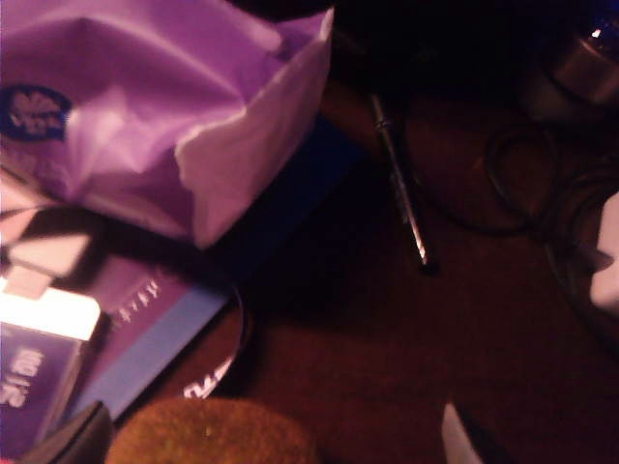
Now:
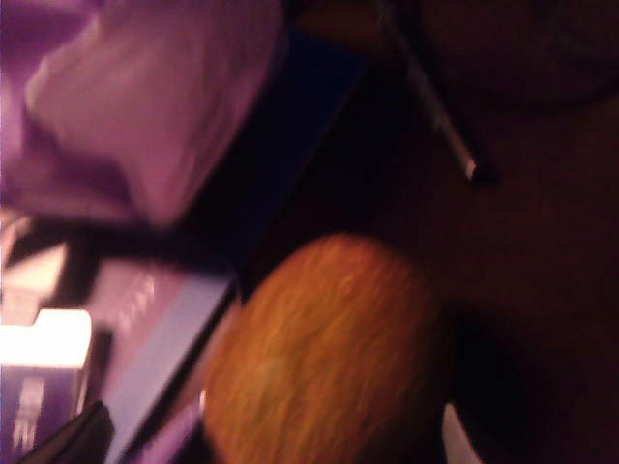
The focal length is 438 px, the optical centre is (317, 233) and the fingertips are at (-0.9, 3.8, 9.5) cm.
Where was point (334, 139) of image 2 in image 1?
[327, 206]
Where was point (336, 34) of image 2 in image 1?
[342, 125]
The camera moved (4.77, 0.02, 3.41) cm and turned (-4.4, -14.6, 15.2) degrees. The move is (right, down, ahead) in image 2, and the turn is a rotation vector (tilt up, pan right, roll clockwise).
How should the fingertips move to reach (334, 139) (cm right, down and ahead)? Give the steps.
In image 1: (327, 206)
Lens distortion: small
Corrected for the turn = (327, 206) rotated by (4.4, 14.6, -15.2) degrees = (429, 154)
Shift in x = 429 − 334 = 95 px
Pixels from centre = 429 − 317 = 112 px
Depth = (focal length × move right − pixels from centre × move ahead) ÷ shift = (438 × 4.77 − 112 × 3.41) ÷ 95 = (2089.26 − 381.92) ÷ 95 = 1707.34 ÷ 95 = 18.0 cm
Right of the camera = (x − centre x) × depth ÷ focal length = (334 − 317) × 18.0 ÷ 438 = 0.7 cm
Down from the camera = (y − centre y) × depth ÷ focal length = (139 − 233) × 18.0 ÷ 438 = -3.9 cm
Offset = (right, down, depth) − fingertips = (0.7, -3.9, 18.0) − (-0.9, 3.8, 9.5) = (1.6, -7.7, 8.5) cm
Between the fingers? no
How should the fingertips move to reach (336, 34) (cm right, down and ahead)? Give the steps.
In image 1: (342, 125)
Lens distortion: small
Corrected for the turn = (342, 125) rotated by (4.4, 14.6, -15.2) degrees = (422, 65)
Shift in x = 422 − 336 = 86 px
Pixels from centre = 422 − 317 = 105 px
Depth = (focal length × move right − pixels from centre × move ahead) ÷ shift = (438 × 4.77 − 105 × 3.41) ÷ 86 = (2089.26 − 358.05) ÷ 86 = 1731.21 ÷ 86 = 20.1 cm
Right of the camera = (x − centre x) × depth ÷ focal length = (336 − 317) × 20.1 ÷ 438 = 0.9 cm
Down from the camera = (y − centre y) × depth ÷ focal length = (34 − 233) × 20.1 ÷ 438 = -9.1 cm
Offset = (right, down, depth) − fingertips = (0.9, -9.1, 20.1) − (-0.9, 3.8, 9.5) = (1.8, -12.9, 10.6) cm
Between the fingers? no
